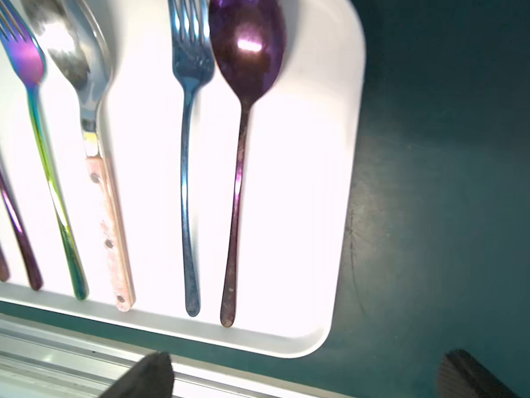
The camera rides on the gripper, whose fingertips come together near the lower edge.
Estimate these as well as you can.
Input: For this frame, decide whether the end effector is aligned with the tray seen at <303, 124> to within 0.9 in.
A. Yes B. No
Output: B
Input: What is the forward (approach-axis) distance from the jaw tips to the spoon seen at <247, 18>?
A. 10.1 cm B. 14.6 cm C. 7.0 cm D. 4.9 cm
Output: A
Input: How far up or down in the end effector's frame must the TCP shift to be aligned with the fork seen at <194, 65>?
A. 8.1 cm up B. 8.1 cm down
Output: A
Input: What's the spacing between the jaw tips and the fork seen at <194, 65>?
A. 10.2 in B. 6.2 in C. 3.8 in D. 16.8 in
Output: B
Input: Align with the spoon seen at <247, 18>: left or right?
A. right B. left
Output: B
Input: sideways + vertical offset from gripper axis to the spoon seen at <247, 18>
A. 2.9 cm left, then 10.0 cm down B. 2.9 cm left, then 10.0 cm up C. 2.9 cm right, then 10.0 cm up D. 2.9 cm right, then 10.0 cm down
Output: B
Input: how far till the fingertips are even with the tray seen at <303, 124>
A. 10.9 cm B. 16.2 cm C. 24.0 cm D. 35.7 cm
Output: A
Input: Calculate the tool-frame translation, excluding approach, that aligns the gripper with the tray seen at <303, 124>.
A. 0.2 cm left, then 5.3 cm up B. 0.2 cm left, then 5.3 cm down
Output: A
